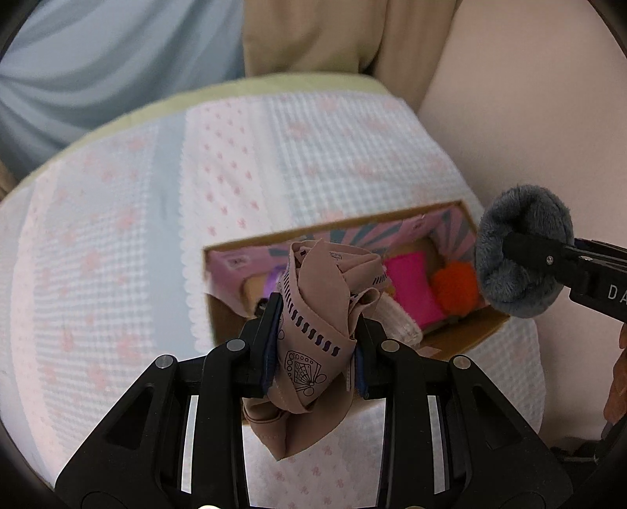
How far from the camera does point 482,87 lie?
0.378m

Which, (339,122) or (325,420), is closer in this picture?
(325,420)

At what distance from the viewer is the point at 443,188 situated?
473 mm

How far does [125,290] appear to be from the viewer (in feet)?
1.048

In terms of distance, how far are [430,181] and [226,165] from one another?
45.2cm

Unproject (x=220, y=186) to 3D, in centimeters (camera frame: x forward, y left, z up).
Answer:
(43.4, 18.2, 12.9)

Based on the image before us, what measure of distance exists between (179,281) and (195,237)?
8.3 cm

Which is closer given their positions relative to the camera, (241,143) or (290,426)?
(290,426)

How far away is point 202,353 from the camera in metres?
0.293

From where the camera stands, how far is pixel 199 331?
12.14 inches

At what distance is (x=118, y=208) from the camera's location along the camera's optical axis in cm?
39.6

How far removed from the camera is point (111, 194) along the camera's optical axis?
412 mm

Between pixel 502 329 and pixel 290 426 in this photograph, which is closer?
pixel 290 426

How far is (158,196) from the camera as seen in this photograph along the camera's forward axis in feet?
1.362

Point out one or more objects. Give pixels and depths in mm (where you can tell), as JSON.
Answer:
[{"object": "open cardboard box", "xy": [463, 337]}, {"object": "crumpled tan printed cloth", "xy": [321, 313], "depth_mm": 91}, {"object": "orange pom-pom", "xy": [455, 286]}]

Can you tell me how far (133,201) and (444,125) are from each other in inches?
33.30

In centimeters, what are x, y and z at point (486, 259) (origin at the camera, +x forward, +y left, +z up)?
(12.6, -11.3, -0.4)

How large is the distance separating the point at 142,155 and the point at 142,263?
34.0 cm
